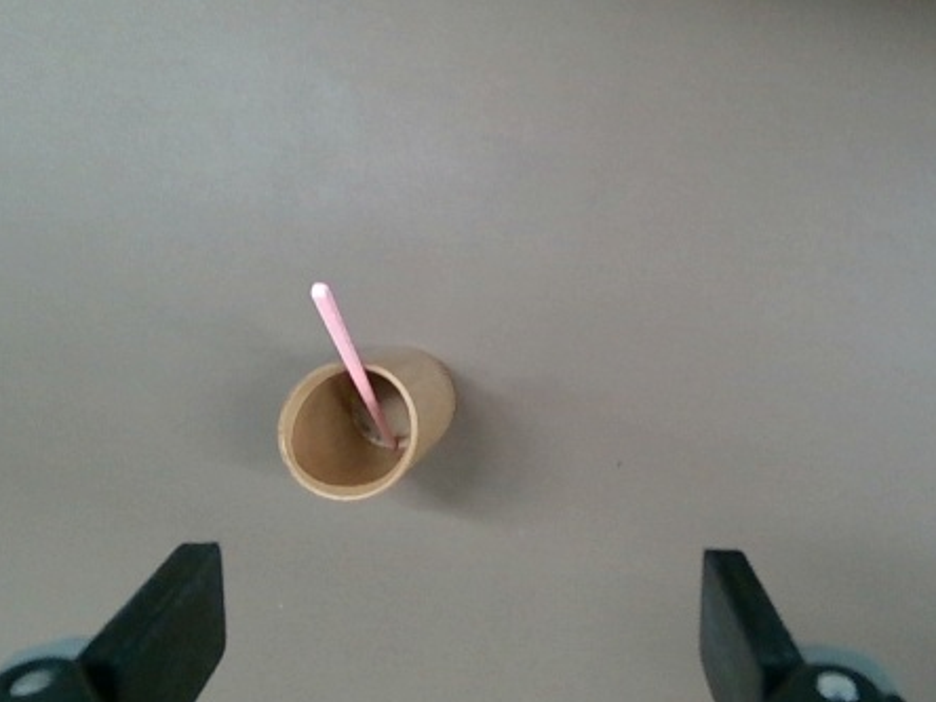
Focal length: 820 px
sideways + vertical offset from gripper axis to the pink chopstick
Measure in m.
0.084 metres left; 0.018 metres up
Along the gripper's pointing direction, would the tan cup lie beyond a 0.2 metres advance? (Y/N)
Y
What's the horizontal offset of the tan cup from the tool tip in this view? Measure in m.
0.104 metres left
